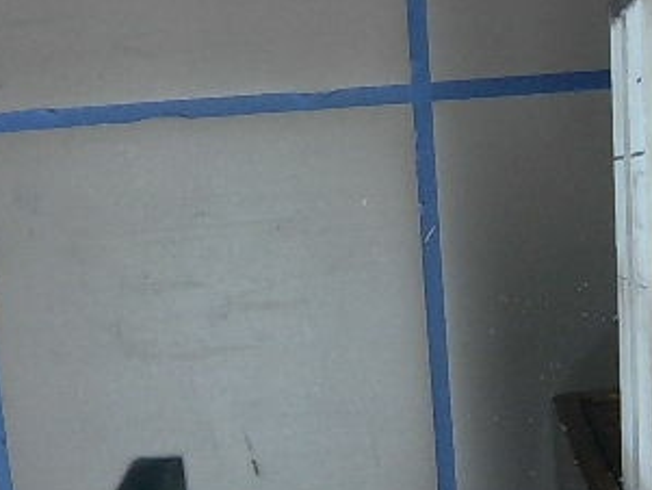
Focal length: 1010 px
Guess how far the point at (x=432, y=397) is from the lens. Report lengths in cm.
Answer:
It's roughly 54 cm from the lens.
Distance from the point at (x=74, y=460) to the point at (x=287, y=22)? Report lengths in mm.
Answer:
Straight line: 259 mm.
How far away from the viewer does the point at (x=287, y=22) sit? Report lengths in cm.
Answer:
Around 51 cm.
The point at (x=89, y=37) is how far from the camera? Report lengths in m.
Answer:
Looks like 0.52 m.
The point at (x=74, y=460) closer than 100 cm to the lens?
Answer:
yes
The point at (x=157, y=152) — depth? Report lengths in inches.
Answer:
Roughly 21 in.
